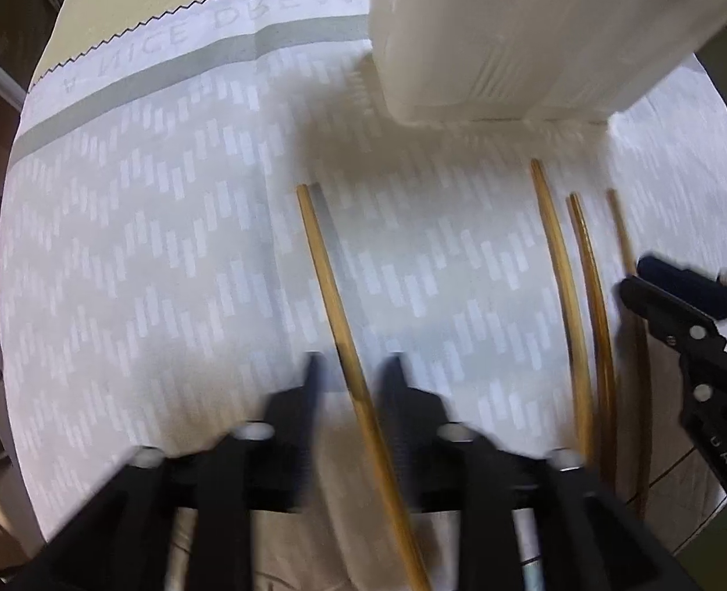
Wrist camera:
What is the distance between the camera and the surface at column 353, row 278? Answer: 135 millimeters
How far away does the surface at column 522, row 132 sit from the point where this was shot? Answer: 147 millimeters
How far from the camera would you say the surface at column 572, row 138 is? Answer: 148 millimeters
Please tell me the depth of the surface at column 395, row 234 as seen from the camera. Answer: 138 millimeters
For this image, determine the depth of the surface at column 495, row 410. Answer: 132 millimeters
